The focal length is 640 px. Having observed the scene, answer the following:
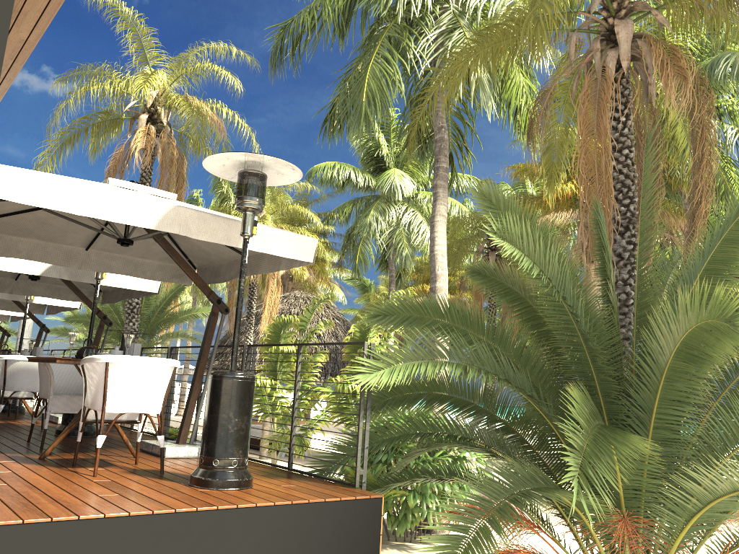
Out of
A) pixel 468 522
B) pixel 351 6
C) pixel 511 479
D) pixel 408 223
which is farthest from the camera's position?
pixel 408 223

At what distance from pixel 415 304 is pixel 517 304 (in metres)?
1.22

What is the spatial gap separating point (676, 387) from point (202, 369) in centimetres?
390

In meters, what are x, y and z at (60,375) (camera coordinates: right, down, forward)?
(-2.88, 1.03, 5.96)

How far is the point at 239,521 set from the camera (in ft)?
11.5

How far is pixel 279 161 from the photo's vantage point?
435 centimetres

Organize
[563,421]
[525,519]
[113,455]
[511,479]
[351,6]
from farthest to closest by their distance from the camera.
[351,6] > [563,421] > [525,519] > [113,455] > [511,479]

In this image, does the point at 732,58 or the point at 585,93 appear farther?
the point at 732,58

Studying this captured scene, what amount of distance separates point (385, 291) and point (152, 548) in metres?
37.1

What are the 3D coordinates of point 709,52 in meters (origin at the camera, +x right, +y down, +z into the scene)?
(10.33, -6.46, 19.43)

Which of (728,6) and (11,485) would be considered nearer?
(11,485)

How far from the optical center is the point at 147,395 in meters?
4.40

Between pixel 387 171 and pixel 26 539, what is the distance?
85.6ft

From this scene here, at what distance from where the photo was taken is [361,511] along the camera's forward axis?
4.02m

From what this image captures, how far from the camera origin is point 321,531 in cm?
382

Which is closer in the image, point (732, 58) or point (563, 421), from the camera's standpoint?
point (563, 421)

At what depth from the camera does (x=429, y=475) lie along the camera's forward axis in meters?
5.58

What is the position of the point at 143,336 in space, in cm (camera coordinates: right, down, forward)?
(-694, 221, 1970)

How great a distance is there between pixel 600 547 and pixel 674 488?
28.3 inches

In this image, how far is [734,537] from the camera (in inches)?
180

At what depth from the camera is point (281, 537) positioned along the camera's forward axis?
3.65m

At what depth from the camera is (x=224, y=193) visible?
40878 mm

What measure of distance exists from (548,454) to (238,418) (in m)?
3.02
